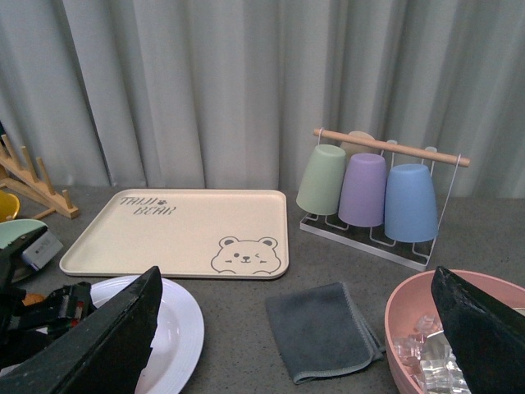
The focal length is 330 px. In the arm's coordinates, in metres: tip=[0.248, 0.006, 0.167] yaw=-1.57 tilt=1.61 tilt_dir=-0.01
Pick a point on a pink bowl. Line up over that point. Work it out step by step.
Pink bowl: at (405, 310)
Spot straight below the gripper: below the image
Error right in the image ≈ 0.156 m
Error up in the image ≈ 0.204 m
Image right, in the arm's axes = (cos(yaw), sin(yaw)) = (cos(-1.57), sin(-1.57)) = (0.001, -1.000)
Image up, in the arm's axes = (-sin(yaw), cos(yaw)) = (1.000, 0.001)
Move = error right × image right + error up × image up = 0.156 × (0.001, -1.000) + 0.204 × (1.000, 0.001) = (0.204, -0.156) m
Target = tip + move = (0.248, 0.006) + (0.204, -0.156) = (0.452, -0.150) m
Length of the move = √(0.204² + (-0.156)²) = 0.257 m
Lined up before moving (within 0.02 m)? 0.257 ≥ 0.02, so no
